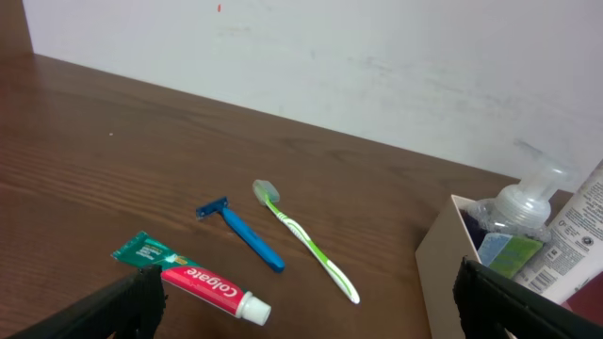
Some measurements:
**Question:** Suppose the white tube at column 566, row 264 and the toothpaste tube at column 143, row 252 switched positions. On which side of the white tube at column 566, row 264 would the toothpaste tube at column 143, row 252 then be, right or left? Format: JSON
**Answer:** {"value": "right"}

**Question:** Which half of the frame is the worse place to drop a tool that must not touch the toothpaste tube at column 143, row 252, right or left? Format: JSON
**Answer:** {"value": "left"}

**Question:** In the camera's view, which direction should the gripper travel to get farther from the white tube at column 566, row 264, right or left? Format: JSON
**Answer:** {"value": "left"}

